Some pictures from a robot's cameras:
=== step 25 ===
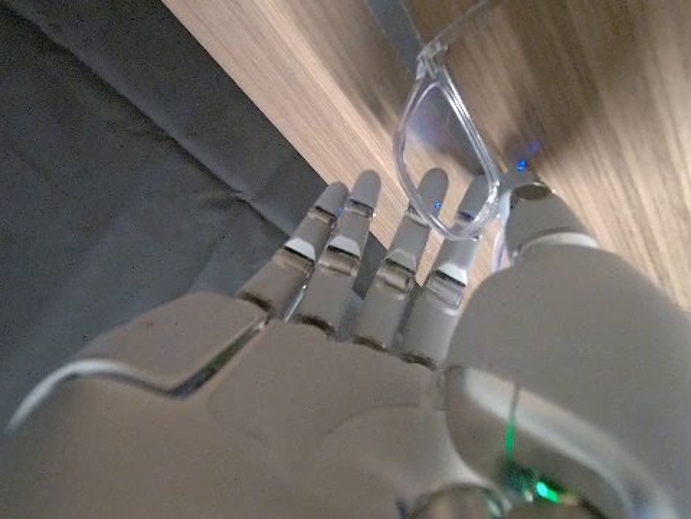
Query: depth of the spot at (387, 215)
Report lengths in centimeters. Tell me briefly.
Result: Approximately 31.5 centimeters.
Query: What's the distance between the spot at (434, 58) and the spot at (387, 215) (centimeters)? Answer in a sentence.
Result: The distance is about 19.8 centimeters.
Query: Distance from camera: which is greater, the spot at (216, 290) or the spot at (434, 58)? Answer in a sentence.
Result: The spot at (216, 290) is further away.
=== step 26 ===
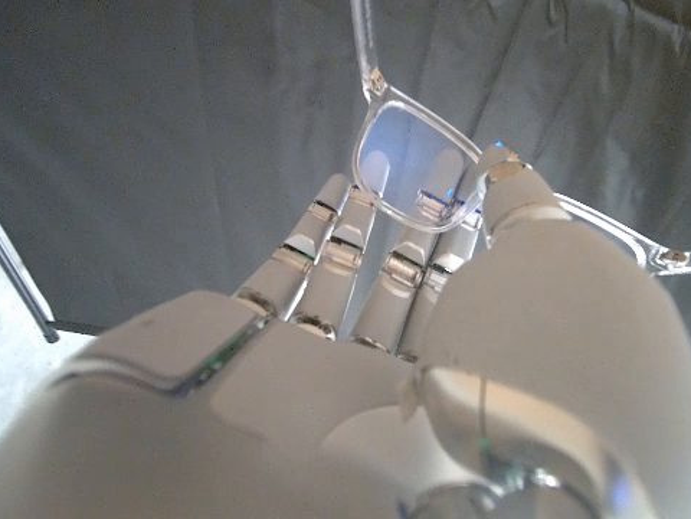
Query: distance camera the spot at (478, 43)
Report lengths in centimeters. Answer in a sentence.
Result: It's 39.8 centimeters away.
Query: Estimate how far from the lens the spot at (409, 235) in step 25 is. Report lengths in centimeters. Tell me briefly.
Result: 13.1 centimeters, roughly.
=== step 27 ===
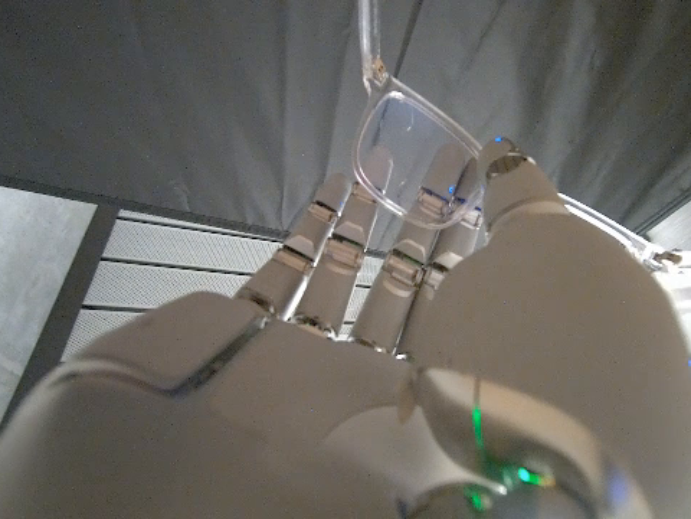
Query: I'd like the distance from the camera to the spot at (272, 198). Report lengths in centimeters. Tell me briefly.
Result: Maybe 76.2 centimeters.
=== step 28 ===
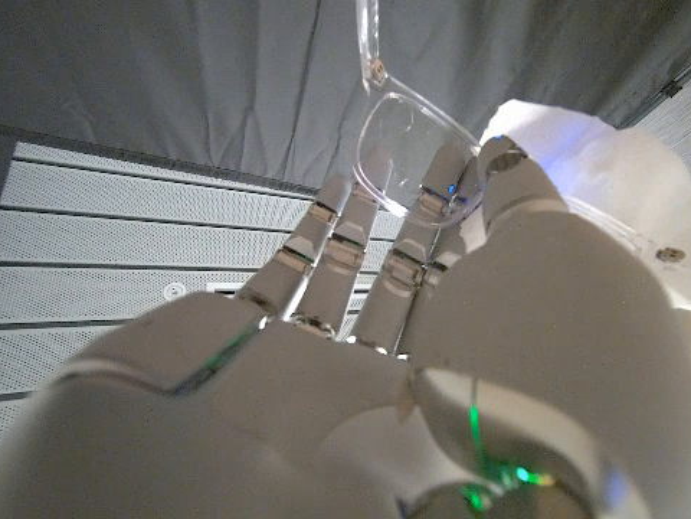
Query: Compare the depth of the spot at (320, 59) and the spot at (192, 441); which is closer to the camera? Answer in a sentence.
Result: The spot at (192, 441) sits closer.
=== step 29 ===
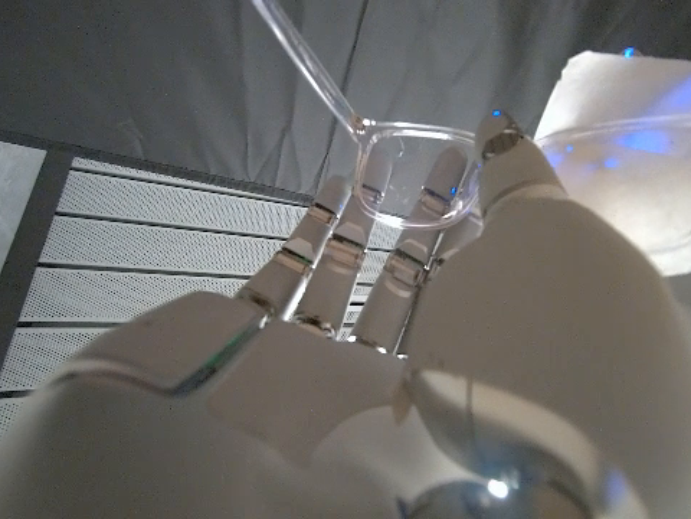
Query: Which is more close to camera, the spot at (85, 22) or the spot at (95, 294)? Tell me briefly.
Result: The spot at (85, 22), it seems.
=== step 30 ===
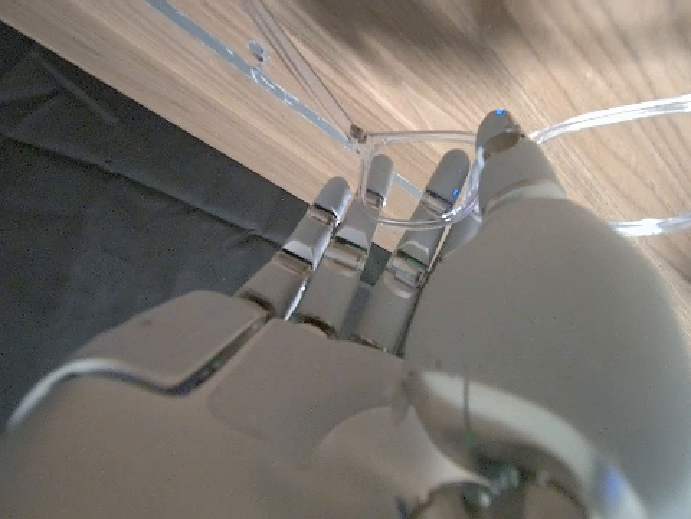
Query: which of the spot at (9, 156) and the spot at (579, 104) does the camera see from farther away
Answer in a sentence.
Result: The spot at (9, 156) is farther.
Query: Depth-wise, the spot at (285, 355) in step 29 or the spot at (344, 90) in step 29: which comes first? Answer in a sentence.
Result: It's the spot at (285, 355) in step 29.
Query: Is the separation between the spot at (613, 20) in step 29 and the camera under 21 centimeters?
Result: No.
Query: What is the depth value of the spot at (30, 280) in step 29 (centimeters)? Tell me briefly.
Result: Roughly 121.4 centimeters from the viewpoint.
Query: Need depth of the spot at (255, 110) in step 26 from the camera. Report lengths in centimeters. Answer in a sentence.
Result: It's roughly 48.2 centimeters from the lens.
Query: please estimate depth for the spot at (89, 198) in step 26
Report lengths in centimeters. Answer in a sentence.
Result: That's 60.1 centimeters.
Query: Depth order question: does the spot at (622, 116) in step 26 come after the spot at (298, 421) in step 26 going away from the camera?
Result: Yes.
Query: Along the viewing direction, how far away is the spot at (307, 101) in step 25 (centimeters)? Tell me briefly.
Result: Maybe 24.7 centimeters.
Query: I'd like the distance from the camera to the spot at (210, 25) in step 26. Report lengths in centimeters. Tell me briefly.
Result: Approximately 43.2 centimeters.
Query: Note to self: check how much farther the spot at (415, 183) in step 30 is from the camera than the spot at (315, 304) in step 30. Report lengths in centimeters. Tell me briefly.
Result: Roughly 18.2 centimeters farther from the camera.
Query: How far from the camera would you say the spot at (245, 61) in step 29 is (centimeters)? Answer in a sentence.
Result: It's 56.3 centimeters away.
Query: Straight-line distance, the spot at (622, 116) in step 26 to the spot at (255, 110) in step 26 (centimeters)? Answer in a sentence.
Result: That's roughly 53.0 centimeters.
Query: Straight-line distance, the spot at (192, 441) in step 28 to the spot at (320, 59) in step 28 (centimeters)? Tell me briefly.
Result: Close to 63.6 centimeters.
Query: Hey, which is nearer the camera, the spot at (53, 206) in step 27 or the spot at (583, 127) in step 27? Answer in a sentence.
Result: The spot at (583, 127) in step 27 is the nearer one.
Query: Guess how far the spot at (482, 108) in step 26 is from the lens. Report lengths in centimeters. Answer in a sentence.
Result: The depth is 43.8 centimeters.
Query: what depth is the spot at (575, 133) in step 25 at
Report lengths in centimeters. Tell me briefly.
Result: Around 9.8 centimeters.
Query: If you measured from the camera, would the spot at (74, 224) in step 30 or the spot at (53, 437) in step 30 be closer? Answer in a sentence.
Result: I'd say the spot at (53, 437) in step 30.
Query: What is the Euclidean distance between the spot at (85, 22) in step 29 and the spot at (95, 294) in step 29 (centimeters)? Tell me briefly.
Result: ~100.1 centimeters
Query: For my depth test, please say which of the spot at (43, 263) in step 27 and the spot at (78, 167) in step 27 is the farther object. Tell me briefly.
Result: Probably the spot at (43, 263) in step 27.
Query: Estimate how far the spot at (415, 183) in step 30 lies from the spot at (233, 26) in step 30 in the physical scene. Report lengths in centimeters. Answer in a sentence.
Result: They're about 17.1 centimeters apart.
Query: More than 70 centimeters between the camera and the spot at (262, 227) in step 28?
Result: Yes.
